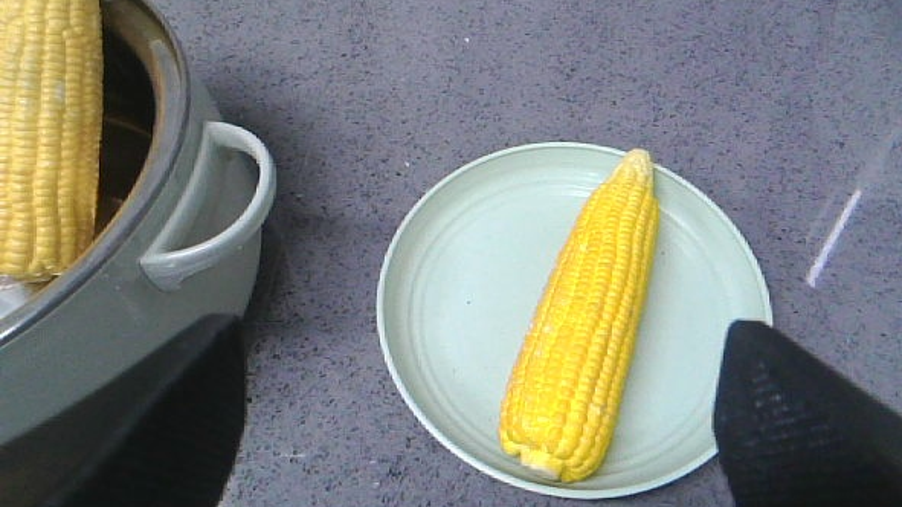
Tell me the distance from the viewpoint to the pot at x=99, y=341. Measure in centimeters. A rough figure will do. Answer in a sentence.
It's about 28 cm away.
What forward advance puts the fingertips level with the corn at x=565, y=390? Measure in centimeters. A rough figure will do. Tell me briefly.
Looks like 17 cm.
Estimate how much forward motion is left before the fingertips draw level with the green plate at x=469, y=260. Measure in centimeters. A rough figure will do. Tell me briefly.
About 27 cm along the axis.
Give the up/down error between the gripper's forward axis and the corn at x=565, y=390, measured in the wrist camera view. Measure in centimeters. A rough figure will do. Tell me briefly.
13 cm down in the tool frame.
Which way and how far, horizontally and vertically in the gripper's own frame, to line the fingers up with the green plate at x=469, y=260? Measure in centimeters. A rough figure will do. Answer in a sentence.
Shift 1 cm left and 12 cm down.
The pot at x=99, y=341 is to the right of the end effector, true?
no
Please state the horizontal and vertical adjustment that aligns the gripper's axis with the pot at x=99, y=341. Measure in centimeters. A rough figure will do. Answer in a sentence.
You'd move 15 cm left and 9 cm down.
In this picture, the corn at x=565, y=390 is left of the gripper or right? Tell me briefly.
Going by the photo, right.
